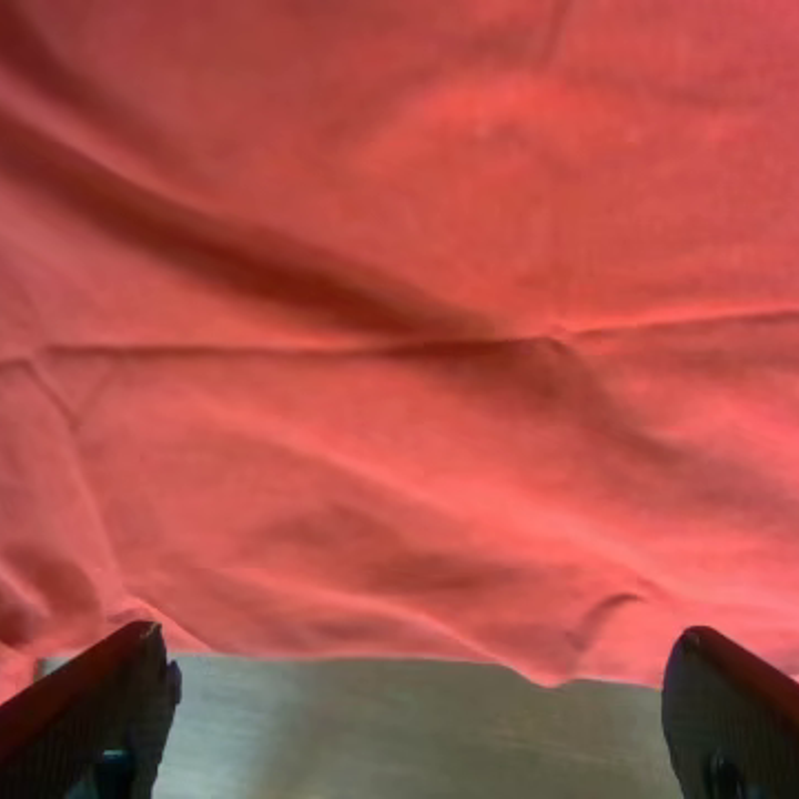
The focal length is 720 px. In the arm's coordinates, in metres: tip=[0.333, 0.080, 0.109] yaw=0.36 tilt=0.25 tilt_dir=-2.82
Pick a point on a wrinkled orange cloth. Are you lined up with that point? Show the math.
Wrinkled orange cloth: pixel (509, 331)
Spot straight below the gripper: (526, 358)
Gap right in the image ≈ -0.006 m
Gap up in the image ≈ 0.007 m
Image right, in the arm's axes = (cos(yaw), sin(yaw)) = (cos(0.36), sin(0.36)) = (0.936, 0.352)
Image up, in the arm's axes = (-sin(yaw), cos(yaw)) = (-0.352, 0.936)
Move = gap right * image right + gap up * image up = -0.006 * (0.936, 0.352) + 0.007 * (-0.352, 0.936) = (-0.008, 0.004) m
New position = tip + move = (0.333, 0.080) + (-0.008, 0.004) = (0.325, 0.084) m
Distance to move = sqrt((-0.008)^2 + 0.004^2) = 0.009 m
Lined up (within 0.02 m)? 0.009 < 0.02, so yes
